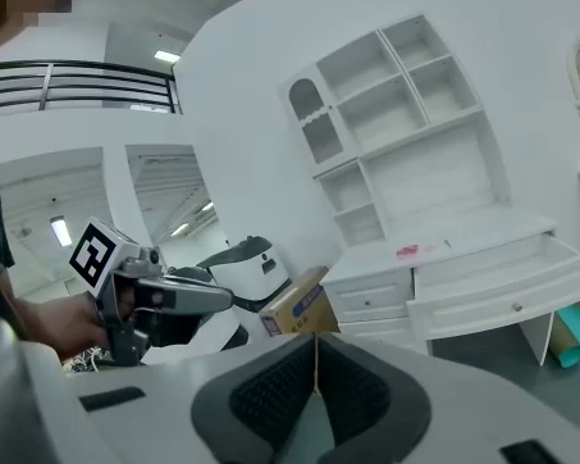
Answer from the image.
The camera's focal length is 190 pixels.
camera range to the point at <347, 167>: 105.2 cm
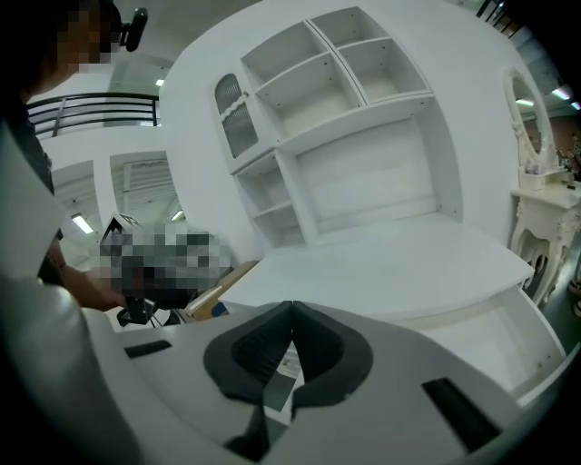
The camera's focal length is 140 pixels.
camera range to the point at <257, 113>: 50.2 cm
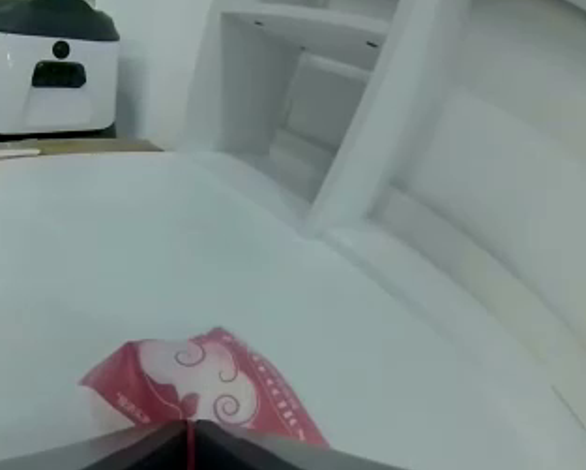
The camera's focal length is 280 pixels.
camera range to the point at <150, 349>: 11.6 cm
